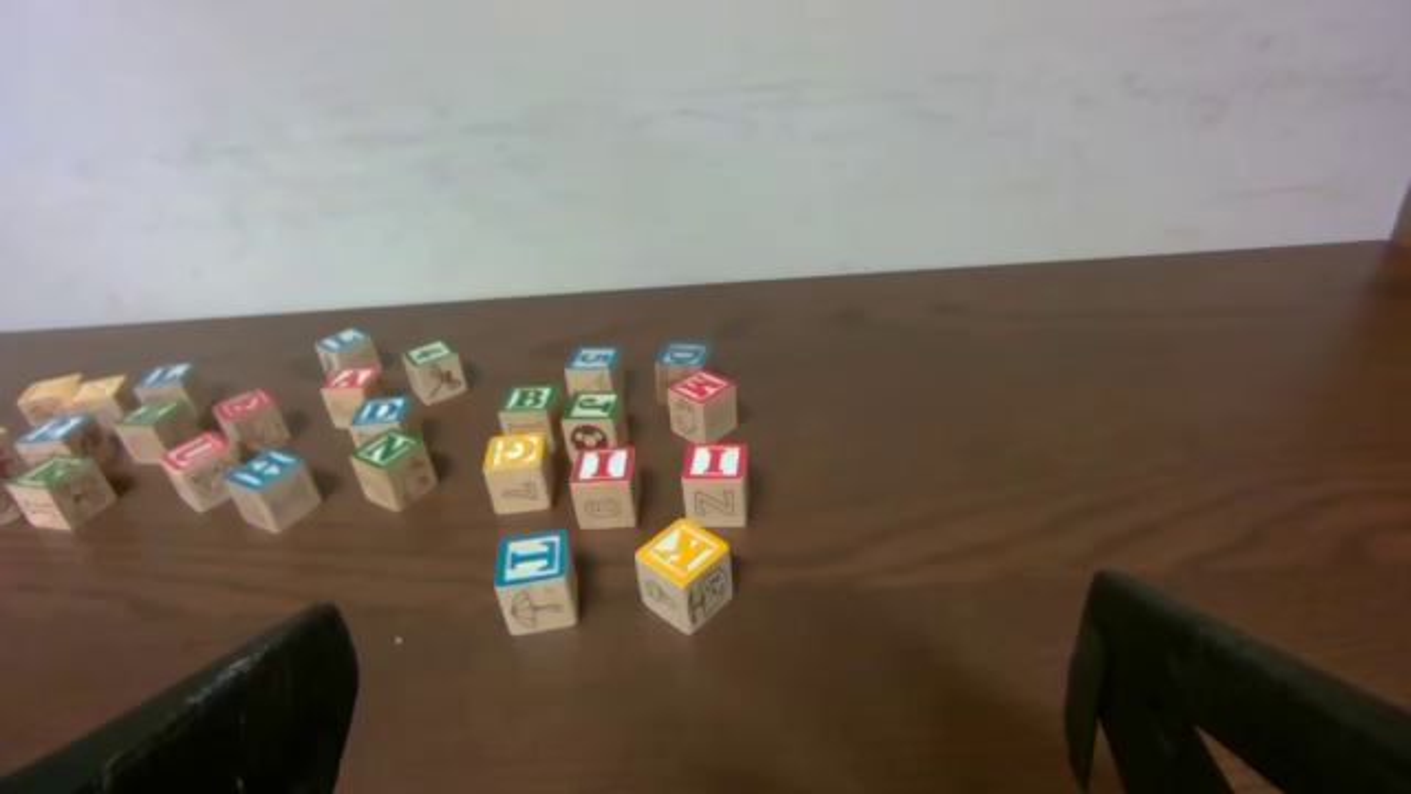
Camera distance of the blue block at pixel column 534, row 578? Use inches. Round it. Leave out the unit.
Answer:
12
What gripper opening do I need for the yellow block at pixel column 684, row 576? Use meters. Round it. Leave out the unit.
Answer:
0.04
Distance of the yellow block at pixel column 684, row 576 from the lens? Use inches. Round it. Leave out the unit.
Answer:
11
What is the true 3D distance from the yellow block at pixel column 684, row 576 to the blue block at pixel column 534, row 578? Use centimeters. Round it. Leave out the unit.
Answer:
6
